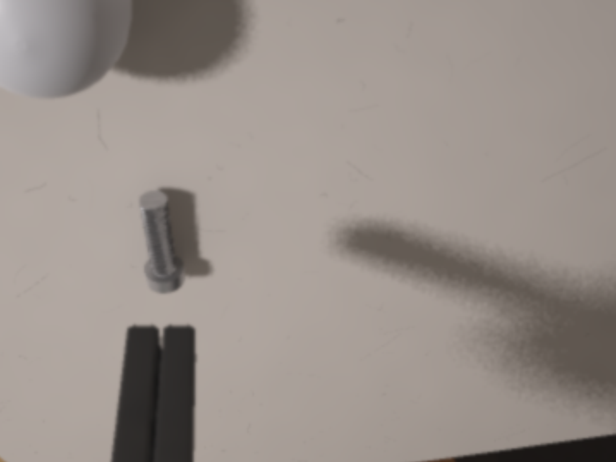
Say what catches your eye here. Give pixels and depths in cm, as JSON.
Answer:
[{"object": "bolt", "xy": [160, 244], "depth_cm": 16.2}]

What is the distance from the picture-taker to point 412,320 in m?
0.218

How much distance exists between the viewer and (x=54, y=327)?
194 millimetres

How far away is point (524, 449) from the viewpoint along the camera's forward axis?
4.382 ft

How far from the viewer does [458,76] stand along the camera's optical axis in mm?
152

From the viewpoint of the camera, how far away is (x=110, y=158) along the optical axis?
0.496ft

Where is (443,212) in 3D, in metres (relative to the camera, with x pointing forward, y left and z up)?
(0.183, -0.039, 0.005)

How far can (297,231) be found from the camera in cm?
17.9

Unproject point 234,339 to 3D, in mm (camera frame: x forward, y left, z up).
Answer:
(212, 28, -41)

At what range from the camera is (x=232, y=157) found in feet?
0.516

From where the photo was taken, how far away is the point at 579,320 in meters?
0.231
